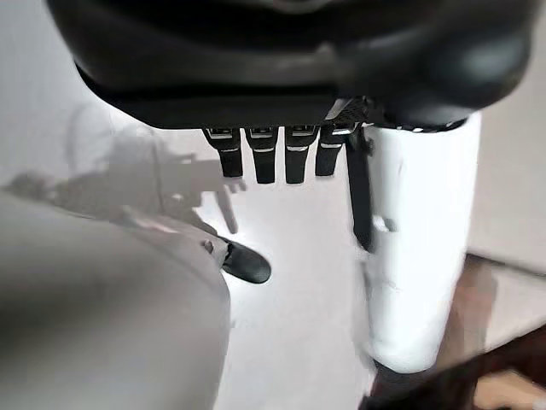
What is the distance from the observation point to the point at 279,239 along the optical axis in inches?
17.36

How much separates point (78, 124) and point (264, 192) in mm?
289

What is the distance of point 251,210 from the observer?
43.8 centimetres

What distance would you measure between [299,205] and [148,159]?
244mm

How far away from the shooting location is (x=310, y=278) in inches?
17.49

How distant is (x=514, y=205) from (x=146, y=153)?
2.140ft

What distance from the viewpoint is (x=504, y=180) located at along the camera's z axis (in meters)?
0.507

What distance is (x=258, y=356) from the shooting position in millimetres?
441

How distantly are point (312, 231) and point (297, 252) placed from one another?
4.1cm

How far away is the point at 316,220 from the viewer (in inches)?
17.58

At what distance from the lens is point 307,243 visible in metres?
0.444

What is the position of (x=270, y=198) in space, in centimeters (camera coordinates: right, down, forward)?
(-1.6, -0.3, 44.0)

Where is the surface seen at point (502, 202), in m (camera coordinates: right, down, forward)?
(0.413, 0.004, 0.508)

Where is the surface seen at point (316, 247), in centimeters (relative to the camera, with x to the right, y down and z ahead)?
(6.0, 7.6, 44.4)

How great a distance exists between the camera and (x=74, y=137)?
15.73 inches

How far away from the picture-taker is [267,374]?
17.33 inches
